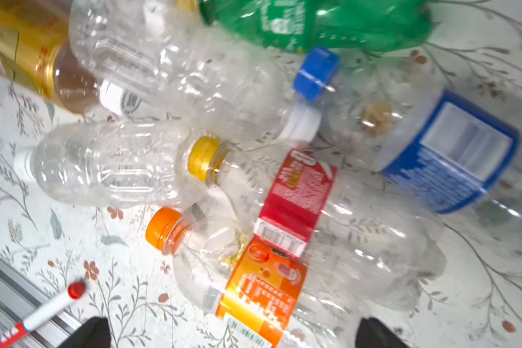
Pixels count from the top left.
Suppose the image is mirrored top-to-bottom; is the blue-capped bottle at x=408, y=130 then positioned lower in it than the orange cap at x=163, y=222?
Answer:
Yes.
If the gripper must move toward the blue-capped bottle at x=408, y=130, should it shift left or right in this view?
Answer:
Right.
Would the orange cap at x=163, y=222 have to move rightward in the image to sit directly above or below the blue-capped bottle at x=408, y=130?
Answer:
Yes.
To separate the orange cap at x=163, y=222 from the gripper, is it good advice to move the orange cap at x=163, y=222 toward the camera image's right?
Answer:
No.
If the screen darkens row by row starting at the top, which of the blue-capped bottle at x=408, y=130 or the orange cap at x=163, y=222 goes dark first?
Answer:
The blue-capped bottle.
